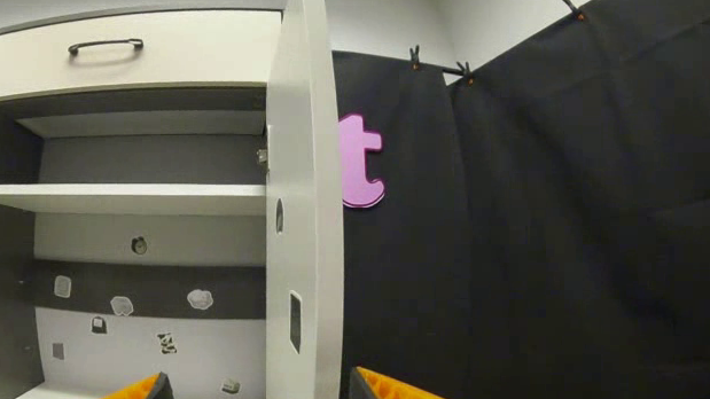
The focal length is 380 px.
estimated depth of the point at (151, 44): 0.18 m
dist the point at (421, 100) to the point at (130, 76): 0.39 m
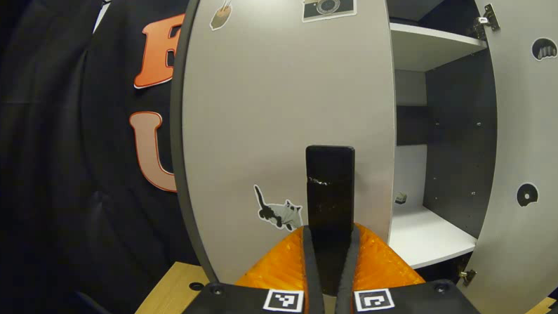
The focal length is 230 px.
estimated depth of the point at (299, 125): 0.18 m
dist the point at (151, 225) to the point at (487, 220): 1.04 m
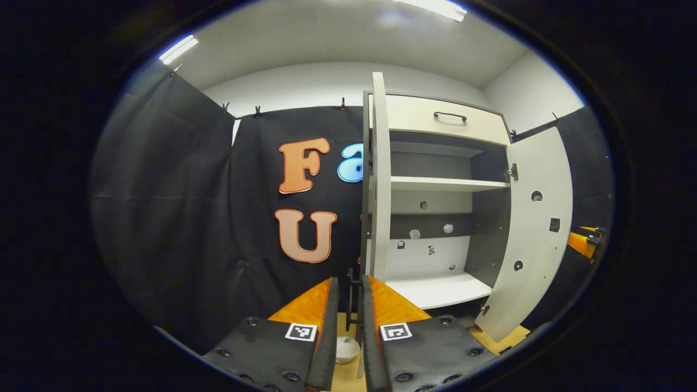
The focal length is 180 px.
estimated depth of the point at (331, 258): 0.85 m
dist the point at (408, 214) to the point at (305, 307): 0.61 m
